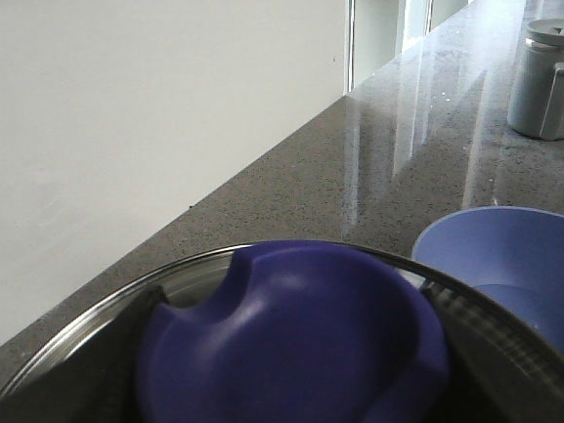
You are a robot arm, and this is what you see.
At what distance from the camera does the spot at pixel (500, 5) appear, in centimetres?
It's about 125.7 centimetres away.
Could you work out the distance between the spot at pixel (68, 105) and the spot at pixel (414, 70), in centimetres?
65.1 centimetres or so.
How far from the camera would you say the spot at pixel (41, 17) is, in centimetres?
That's 32.0 centimetres.
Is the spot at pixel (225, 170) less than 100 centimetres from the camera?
yes
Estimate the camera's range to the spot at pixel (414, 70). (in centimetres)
Its depth is about 84.4 centimetres.
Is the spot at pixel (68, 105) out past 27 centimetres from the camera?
yes
